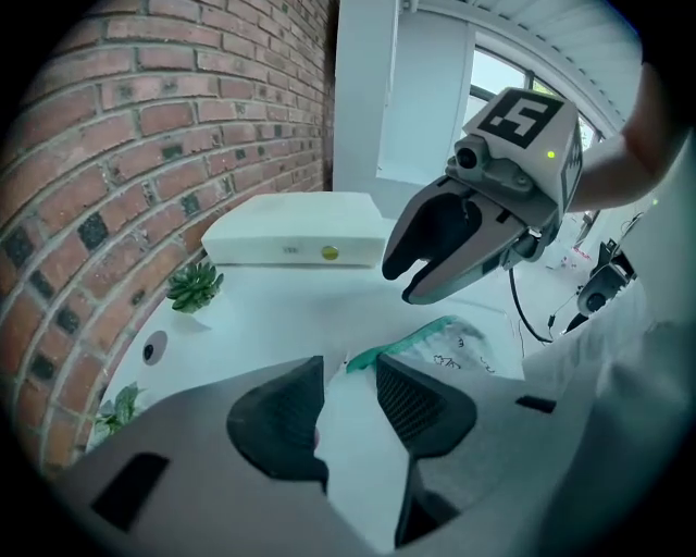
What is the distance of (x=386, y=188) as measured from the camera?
0.840 metres

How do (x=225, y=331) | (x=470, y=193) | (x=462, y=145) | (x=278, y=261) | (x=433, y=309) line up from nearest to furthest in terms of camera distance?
(x=462, y=145), (x=470, y=193), (x=225, y=331), (x=433, y=309), (x=278, y=261)

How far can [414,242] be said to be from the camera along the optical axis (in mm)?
143

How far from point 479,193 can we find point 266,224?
288 mm

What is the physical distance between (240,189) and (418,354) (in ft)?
1.673

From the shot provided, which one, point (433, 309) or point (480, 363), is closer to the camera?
point (480, 363)

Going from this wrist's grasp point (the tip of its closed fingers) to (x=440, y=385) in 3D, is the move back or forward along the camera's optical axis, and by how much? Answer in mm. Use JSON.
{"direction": "back", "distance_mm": 54}

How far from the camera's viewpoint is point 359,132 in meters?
0.656

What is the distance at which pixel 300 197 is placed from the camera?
36.4cm

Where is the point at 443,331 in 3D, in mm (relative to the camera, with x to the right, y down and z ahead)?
(117, 66, 180)

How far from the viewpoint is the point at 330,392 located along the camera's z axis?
14.9 cm

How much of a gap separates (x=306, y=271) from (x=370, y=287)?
0.365ft

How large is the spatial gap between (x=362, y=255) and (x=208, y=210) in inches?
13.57

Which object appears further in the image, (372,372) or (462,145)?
(372,372)

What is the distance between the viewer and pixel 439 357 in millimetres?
156

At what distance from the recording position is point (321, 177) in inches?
33.62

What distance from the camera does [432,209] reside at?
136 mm

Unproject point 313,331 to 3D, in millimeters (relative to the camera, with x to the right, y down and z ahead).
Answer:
(-43, 68, 199)

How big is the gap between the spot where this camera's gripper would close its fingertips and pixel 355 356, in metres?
0.078

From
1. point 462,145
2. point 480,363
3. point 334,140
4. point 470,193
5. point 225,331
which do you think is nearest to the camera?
point 462,145

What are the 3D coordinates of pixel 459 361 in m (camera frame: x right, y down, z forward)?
(0.122, 0.092, 0.149)

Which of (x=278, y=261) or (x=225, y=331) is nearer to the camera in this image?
(x=225, y=331)

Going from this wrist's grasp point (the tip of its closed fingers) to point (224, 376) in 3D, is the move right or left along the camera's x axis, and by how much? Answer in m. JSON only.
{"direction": "left", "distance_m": 0.151}

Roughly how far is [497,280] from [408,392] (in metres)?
0.367

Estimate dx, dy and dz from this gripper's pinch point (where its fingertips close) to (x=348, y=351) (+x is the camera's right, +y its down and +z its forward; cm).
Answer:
(-0.7, 3.3, 7.2)

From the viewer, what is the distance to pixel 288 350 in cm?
17.9

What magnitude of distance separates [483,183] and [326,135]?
1.018 m
